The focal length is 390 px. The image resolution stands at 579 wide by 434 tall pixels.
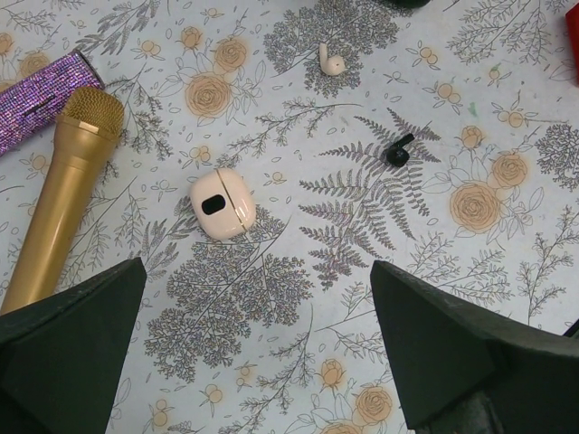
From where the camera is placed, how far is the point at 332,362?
304 mm

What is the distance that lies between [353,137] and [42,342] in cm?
28.4

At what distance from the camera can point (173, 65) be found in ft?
1.09

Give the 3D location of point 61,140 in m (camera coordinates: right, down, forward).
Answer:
(-0.171, -0.057, 0.278)

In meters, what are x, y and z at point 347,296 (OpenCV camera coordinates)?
(0.045, 0.062, 0.310)

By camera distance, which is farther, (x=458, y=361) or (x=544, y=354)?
(x=458, y=361)

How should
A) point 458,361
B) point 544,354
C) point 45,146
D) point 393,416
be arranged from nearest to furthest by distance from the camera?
point 544,354
point 458,361
point 393,416
point 45,146

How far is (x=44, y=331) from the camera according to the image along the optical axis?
0.257 feet

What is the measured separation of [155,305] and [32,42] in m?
0.26

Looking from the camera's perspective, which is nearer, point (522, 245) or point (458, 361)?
point (458, 361)

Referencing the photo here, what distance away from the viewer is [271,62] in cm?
33.3

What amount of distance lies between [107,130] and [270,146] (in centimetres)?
12.8

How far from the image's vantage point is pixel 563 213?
320 mm

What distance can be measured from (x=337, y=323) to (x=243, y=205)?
0.12 m

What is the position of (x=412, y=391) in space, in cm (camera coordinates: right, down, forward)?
(3.4, 4.9, 11.1)

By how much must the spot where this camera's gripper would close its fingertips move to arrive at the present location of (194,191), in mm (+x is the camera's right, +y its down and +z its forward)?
(-61, -40, 150)

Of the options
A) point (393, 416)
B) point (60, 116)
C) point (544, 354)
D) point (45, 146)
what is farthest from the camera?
point (45, 146)

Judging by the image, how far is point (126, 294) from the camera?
12.7 cm

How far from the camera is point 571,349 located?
7.3 centimetres

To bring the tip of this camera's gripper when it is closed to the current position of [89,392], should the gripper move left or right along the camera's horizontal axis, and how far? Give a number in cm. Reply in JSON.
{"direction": "left", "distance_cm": 4.0}

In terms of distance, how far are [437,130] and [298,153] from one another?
0.376 ft

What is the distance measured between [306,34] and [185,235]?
19.9 cm

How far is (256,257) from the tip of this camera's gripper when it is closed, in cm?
16.5

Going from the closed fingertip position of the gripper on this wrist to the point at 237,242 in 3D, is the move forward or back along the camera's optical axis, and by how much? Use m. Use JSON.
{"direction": "forward", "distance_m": 0.165}

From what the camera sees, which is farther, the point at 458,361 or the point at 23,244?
the point at 23,244

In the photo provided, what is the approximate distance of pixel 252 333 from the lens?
12.02 inches

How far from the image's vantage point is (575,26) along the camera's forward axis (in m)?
0.33
